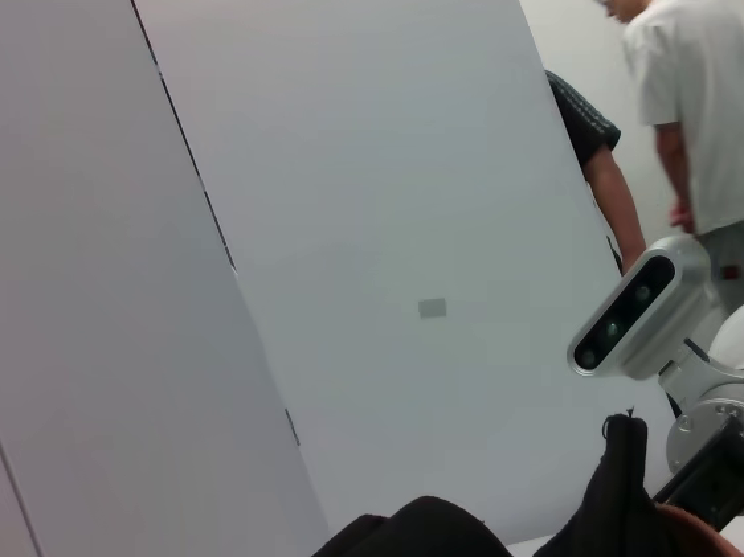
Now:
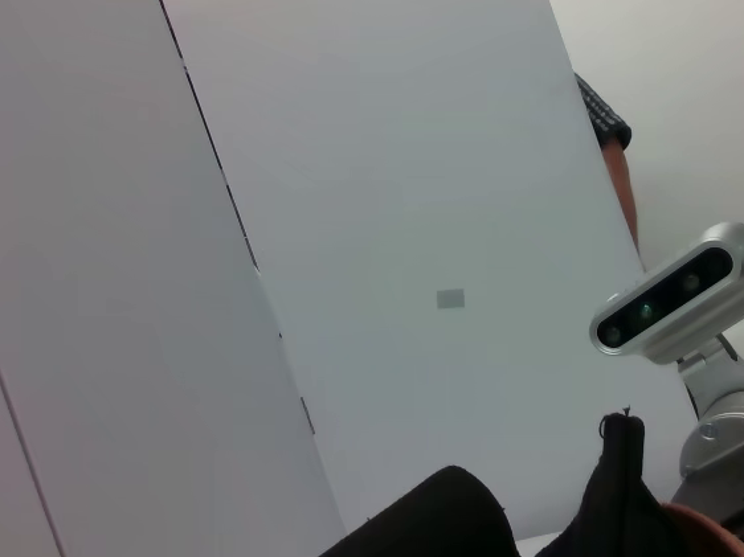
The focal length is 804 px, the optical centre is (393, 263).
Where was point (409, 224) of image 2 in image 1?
[390, 233]
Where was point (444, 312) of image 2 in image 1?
[426, 323]
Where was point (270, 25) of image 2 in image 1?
[251, 34]
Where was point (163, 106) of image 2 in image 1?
[142, 115]
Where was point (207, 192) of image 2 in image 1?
[186, 201]
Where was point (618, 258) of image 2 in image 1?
[598, 267]
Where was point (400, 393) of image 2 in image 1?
[381, 402]
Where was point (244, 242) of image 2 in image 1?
[224, 251]
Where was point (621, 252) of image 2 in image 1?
[601, 261]
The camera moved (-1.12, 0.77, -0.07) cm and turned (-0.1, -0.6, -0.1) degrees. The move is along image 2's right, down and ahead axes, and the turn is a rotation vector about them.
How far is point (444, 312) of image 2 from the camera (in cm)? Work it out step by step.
In image 1: (426, 323)
Lens distortion: small
Without the rotation = (426, 323) rotated by (0.1, 0.6, 0.1) degrees = (434, 322)
Shift in x = 434 - 444 = -10 px
Pixels from centre = 434 - 393 = 41 px
Depth = (focal length · move right - pixels from centre · move ahead) / shift = (804 · (-1.12) - 41 · (-0.07)) / (-10) = (-900.48 - (-2.87)) / (-10) = -897.61 / (-10) = 89.8 cm
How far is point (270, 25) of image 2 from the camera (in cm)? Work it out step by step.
In image 1: (251, 34)
Lens distortion: small
Without the rotation = (251, 34) rotated by (0.1, 0.6, 0.1) degrees = (260, 33)
Shift in x = 260 - 270 = -10 px
Pixels from centre = 260 - 393 = -133 px
Depth = (focal length · move right - pixels from centre · move ahead) / shift = (804 · (-1.12) - (-133) · (-0.07)) / (-10) = (-900.48 - 9.31) / (-10) = -909.79 / (-10) = 91.0 cm
